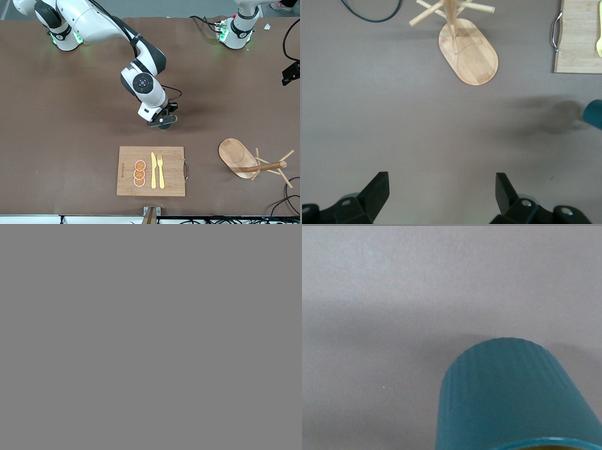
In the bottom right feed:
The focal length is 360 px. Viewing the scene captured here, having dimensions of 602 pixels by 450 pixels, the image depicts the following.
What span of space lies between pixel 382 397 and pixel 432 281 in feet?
0.346

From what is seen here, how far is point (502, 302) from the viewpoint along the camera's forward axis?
258mm

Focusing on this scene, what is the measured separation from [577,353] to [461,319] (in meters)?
0.087

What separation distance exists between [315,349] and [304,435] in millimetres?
83

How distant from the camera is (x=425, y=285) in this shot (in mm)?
274

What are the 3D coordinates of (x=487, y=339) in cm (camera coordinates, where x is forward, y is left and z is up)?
(26.4, -2.6, -0.1)

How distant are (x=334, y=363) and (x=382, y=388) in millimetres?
49

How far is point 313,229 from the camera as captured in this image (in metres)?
0.300

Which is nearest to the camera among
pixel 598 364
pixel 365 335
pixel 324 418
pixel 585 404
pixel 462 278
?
pixel 585 404

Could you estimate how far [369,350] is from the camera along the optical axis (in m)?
0.296

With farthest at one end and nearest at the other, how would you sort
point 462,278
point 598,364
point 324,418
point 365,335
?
point 324,418 > point 365,335 > point 462,278 > point 598,364

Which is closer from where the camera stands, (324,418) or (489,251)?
(489,251)

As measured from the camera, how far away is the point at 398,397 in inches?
11.54

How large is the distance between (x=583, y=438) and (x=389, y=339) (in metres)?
0.198

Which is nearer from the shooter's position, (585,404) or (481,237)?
(585,404)

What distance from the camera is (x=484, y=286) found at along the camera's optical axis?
260 millimetres

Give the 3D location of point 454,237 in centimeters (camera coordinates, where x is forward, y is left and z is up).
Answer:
(26.4, -0.2, 7.4)

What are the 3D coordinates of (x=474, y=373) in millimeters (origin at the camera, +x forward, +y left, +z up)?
(175, -11, -18)

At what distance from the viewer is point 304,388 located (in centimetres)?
32.2

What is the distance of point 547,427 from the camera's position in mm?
123

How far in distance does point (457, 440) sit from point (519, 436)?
0.026m

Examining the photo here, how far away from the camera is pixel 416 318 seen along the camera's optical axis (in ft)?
0.918

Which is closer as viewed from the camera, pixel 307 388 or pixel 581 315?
pixel 581 315
